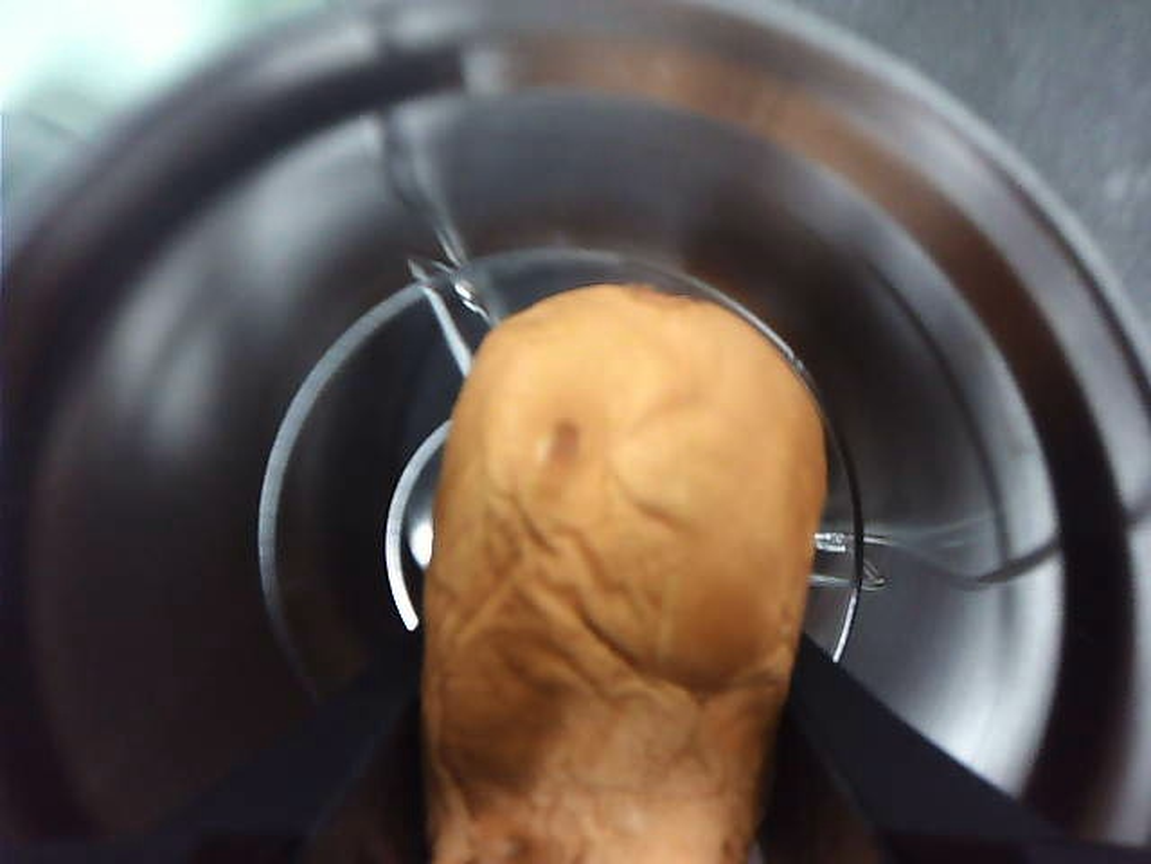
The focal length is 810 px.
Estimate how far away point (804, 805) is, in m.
0.079
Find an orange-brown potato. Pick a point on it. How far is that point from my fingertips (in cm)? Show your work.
Where the fingertips would meet: pixel (596, 624), depth ≈ 12.3 cm
Orange-brown potato: pixel (621, 560), depth ≈ 8.5 cm
Ahead = object depth - fingertip depth = 8.5 - 12.3 = -3.8 cm
Right of the fingertips ≈ 0.2 cm
Down from the fingertips ≈ -1.6 cm
Distance = √(ahead² + right² + down²) = √((-3.8)² + 0.2² + (-1.6)²) = 4.1 cm
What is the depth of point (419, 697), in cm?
9.1
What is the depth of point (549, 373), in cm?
9.3
